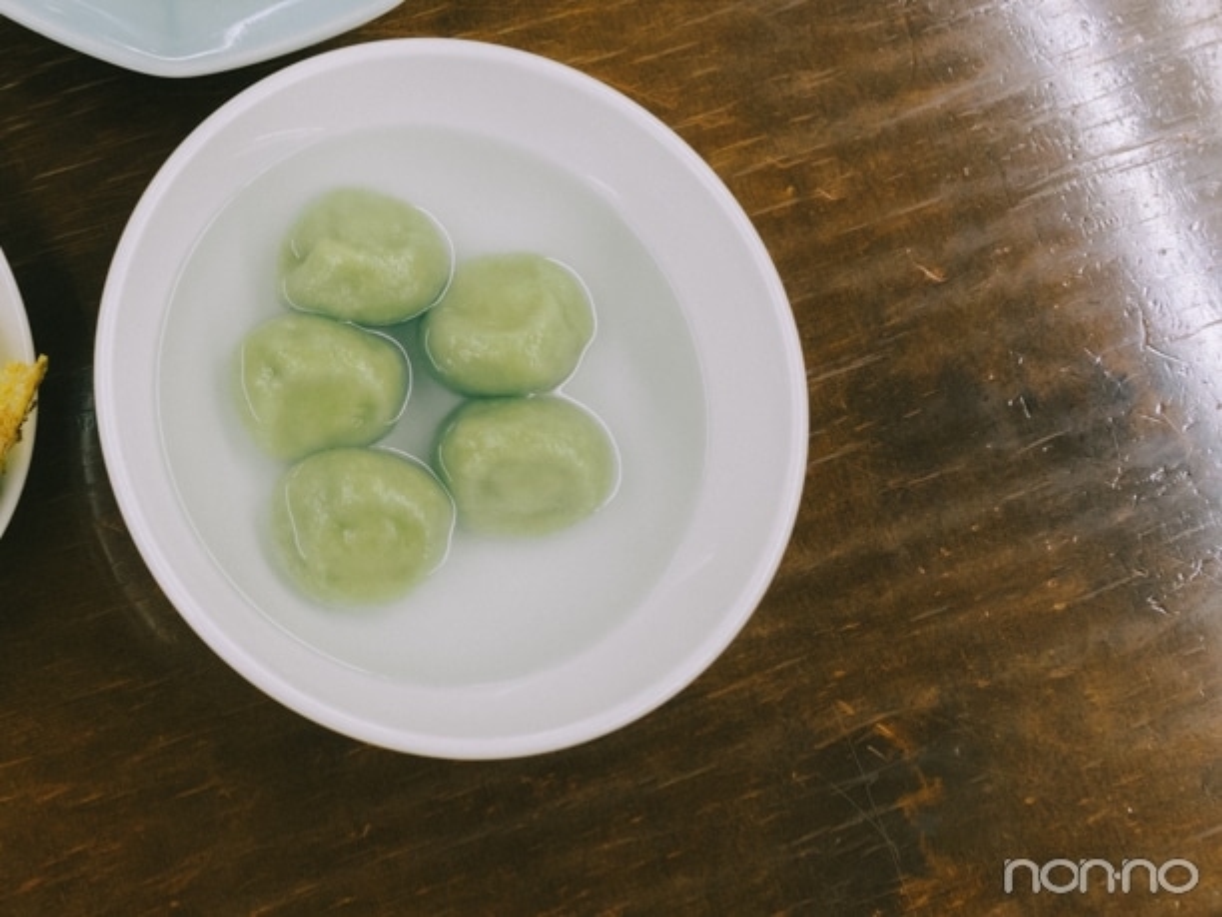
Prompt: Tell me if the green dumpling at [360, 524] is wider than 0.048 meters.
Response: No

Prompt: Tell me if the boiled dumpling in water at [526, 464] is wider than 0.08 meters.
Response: No

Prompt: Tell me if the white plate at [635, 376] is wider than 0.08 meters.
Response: Yes

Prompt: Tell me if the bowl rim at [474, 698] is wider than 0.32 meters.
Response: No

